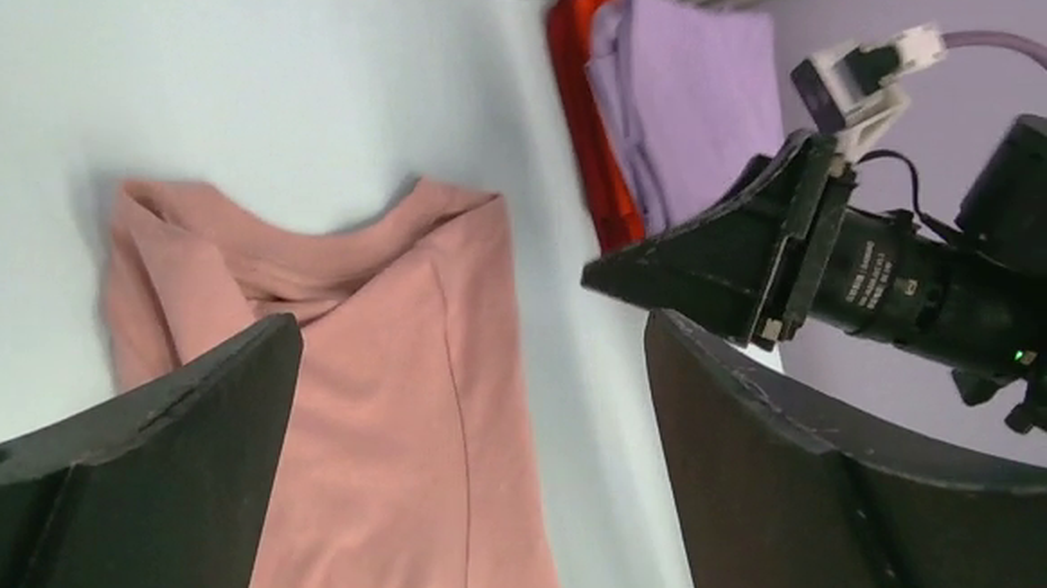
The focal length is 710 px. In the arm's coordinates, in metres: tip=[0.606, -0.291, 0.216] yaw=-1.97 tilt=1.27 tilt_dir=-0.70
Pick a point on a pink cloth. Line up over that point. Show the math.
Pink cloth: pixel (405, 558)
Spot straight below the gripper: (143, 369)
Gap right in the picture ≈ 0.129 m
Gap up in the picture ≈ -0.087 m
Picture right, in the arm's axes = (cos(yaw), sin(yaw)) = (cos(-1.97), sin(-1.97)) = (-0.389, -0.921)
Picture up, in the arm's axes = (-sin(yaw), cos(yaw)) = (0.921, -0.389)
Move = gap right × picture right + gap up × picture up = 0.129 × (-0.389, -0.921) + (-0.087) × (0.921, -0.389) = (-0.130, -0.085) m
Target = tip + move = (0.606, -0.291) + (-0.130, -0.085) = (0.476, -0.376) m
Length of the move = √((-0.130)² + (-0.085)²) = 0.155 m
Already lined up (within 0.02 m)? 0.155 ≥ 0.02, so no
